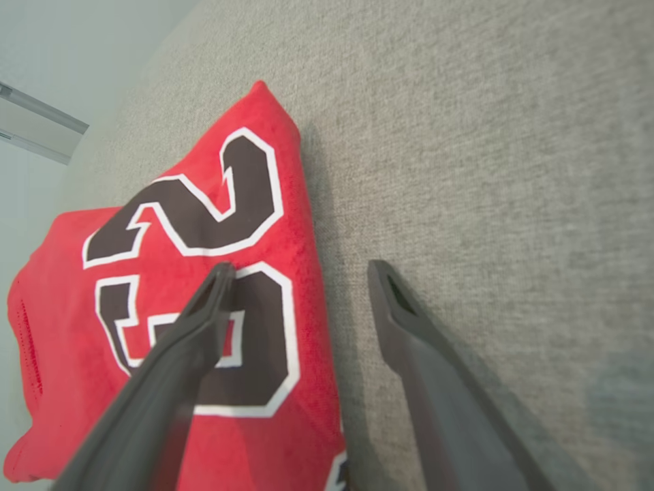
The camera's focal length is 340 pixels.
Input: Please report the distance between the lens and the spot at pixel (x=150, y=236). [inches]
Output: It's about 5.8 inches away.
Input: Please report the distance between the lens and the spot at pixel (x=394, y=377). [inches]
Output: It's about 3.6 inches away.
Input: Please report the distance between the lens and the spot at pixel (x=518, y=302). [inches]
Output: It's about 3.1 inches away.
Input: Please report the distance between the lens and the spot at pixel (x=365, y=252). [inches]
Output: It's about 4.1 inches away.
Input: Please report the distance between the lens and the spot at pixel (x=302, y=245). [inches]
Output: It's about 4.1 inches away.
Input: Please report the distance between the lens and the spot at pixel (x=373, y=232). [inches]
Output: It's about 4.1 inches away.
